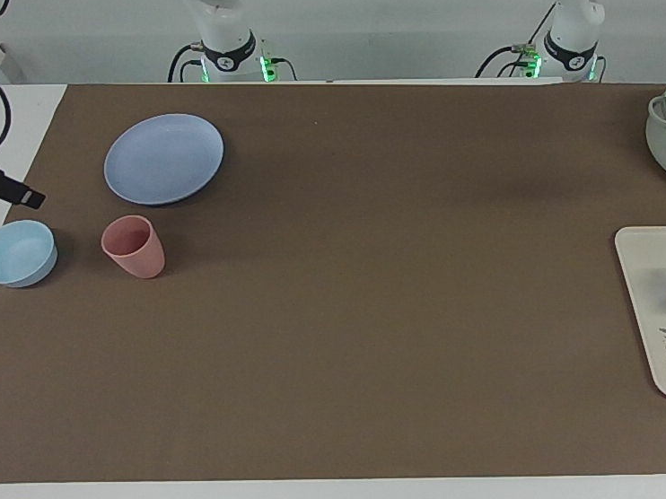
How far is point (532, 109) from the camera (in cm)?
121.1
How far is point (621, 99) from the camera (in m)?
1.226
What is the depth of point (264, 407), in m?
0.837
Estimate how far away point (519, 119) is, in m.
1.197
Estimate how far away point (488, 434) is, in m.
0.821
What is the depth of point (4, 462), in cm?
78.7
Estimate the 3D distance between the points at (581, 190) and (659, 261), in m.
0.192
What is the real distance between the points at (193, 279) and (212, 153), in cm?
27.2
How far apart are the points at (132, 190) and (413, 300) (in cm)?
57.6
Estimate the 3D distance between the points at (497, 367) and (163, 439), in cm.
51.3
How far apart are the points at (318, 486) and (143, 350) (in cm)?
35.4
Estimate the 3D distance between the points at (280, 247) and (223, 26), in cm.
53.5
